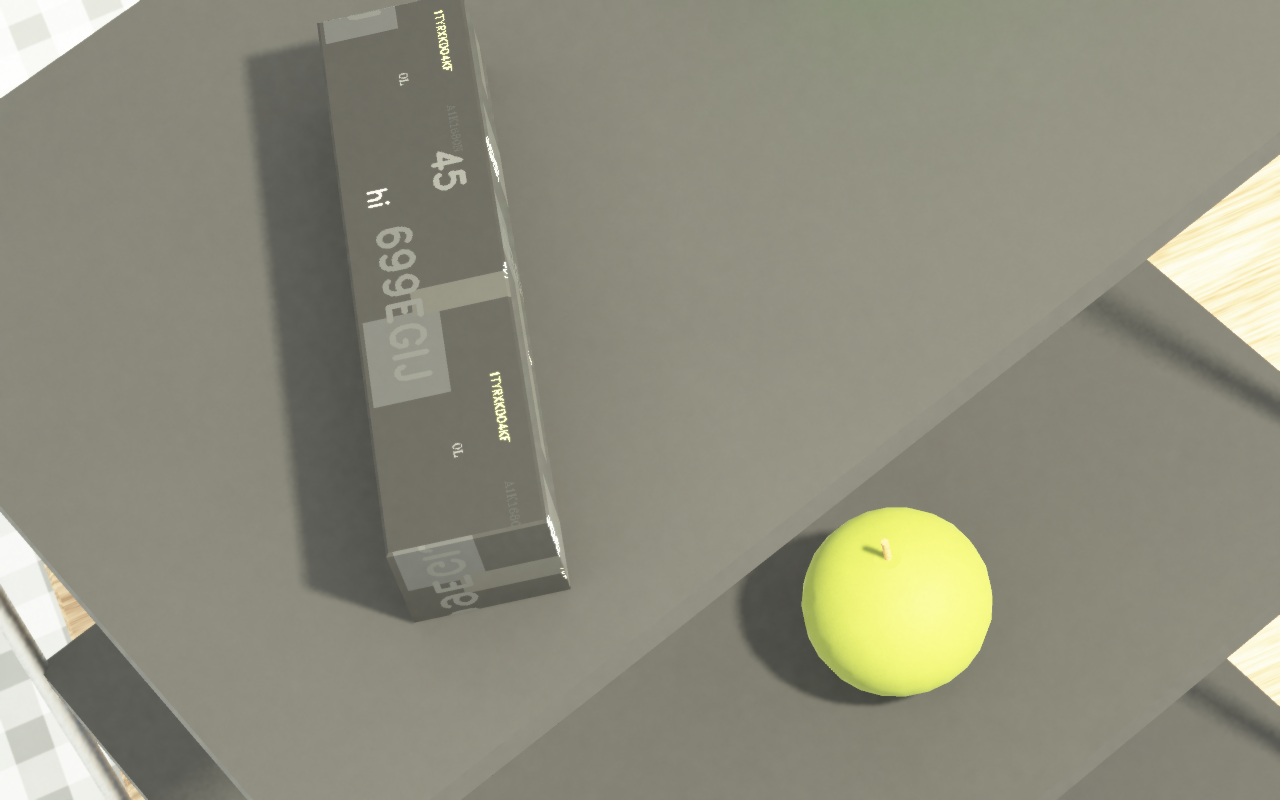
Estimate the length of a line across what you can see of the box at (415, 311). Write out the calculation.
Real span ~ 4.6 cm
Edge pixels: (356, 321), (522, 294)
Span in the image = sqrt((522 - 356)**2 + (321 - 294)**2) = 168 px
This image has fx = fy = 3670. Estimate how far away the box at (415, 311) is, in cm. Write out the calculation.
Depth = focal length * real span / span in the image = 3670 * 4.6 / 168 = 100.5 cm
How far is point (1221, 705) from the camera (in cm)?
151.0
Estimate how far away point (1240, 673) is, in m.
1.516
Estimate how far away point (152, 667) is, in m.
0.993
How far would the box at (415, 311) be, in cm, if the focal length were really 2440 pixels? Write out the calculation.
Depth = focal length * real span / span in the image = 2440 * 4.6 / 168 = 66.8 cm
